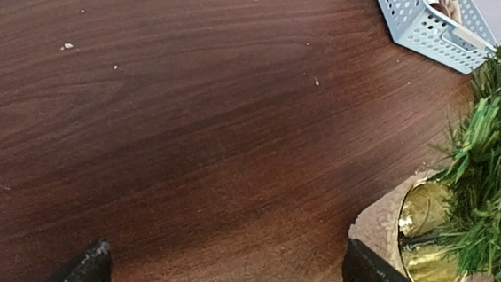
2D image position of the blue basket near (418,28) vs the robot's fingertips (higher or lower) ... Higher.
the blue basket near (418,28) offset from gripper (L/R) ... 26.1 centimeters to the right.
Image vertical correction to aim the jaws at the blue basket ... Up.
